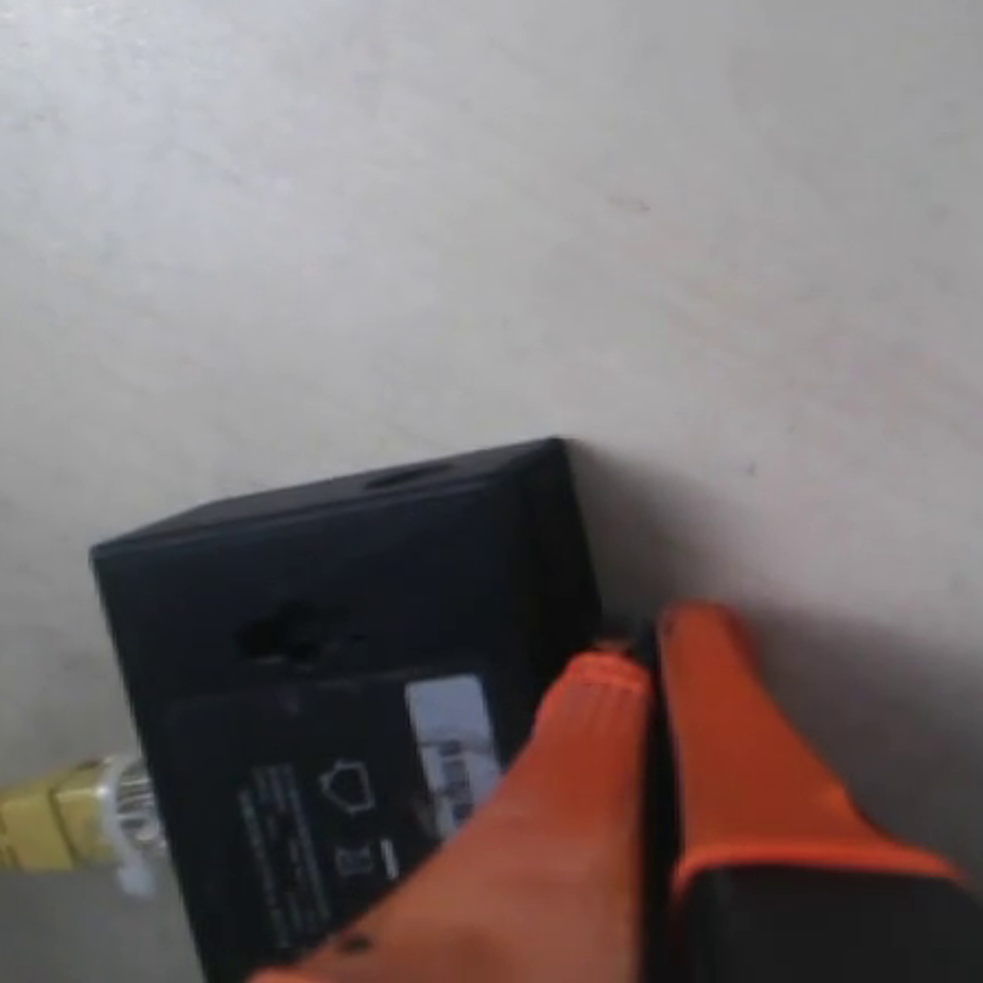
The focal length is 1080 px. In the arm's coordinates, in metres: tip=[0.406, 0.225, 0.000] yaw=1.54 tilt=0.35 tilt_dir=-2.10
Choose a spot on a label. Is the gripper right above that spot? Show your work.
Label: at (455, 730)
Where the gripper would land: (689, 670)
Offset right in the picture ≈ -0.014 m
Offset up in the picture ≈ 0.006 m (measured in the arm's xy plane; from this camera angle, the point appears below the landing spot)
Picture right, in the arm's axes = (cos(yaw), sin(yaw)) = (cos(1.54), sin(1.54)) = (0.031, 1.000)
Picture up, in the arm's axes = (-sin(yaw), cos(yaw)) = (-1.000, 0.031)
Move = offset right · picture right + offset up · picture up = -0.014 · (0.031, 1.000) + 0.006 · (-1.000, 0.031) = (-0.006, -0.014) m
Goal = tip + move = (0.406, 0.225) + (-0.006, -0.014) = (0.400, 0.211) m
Length of the move = √((-0.006)² + (-0.014)²) = 0.015 m
Lined up (within 0.02 m)? 0.015 < 0.02, so yes
